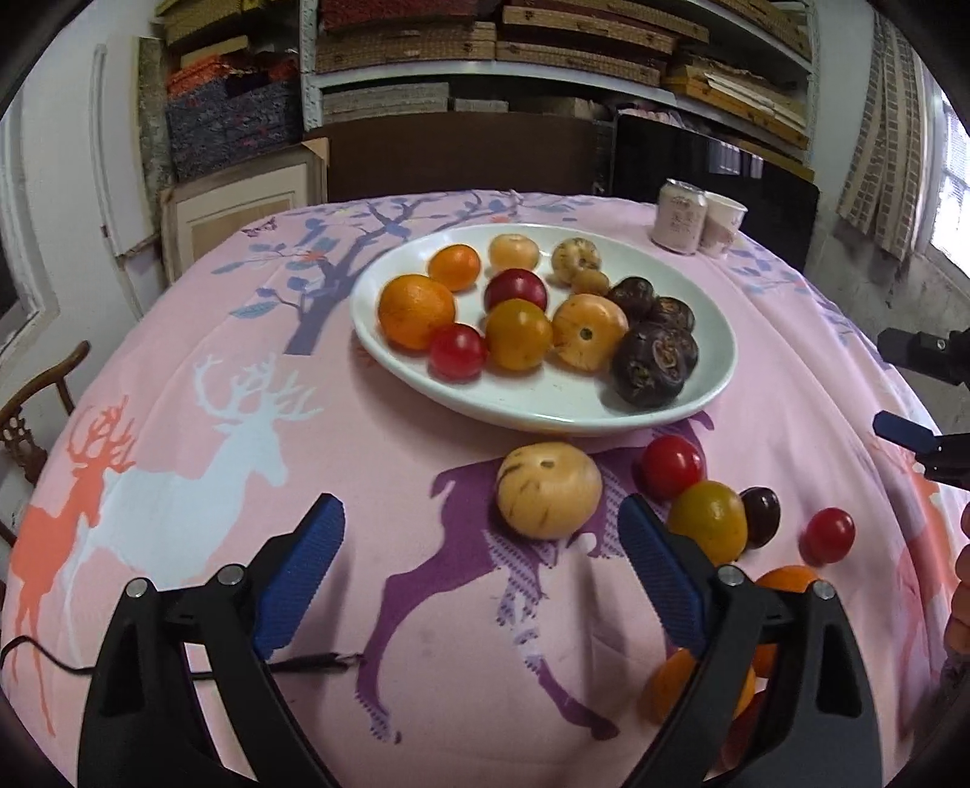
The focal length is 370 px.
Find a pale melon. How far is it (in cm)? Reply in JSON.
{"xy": [547, 490], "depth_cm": 13.2}
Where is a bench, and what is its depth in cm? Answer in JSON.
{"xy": [199, 340], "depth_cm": 23.5}
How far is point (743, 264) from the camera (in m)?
0.41
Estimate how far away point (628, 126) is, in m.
0.82
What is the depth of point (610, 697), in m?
0.10
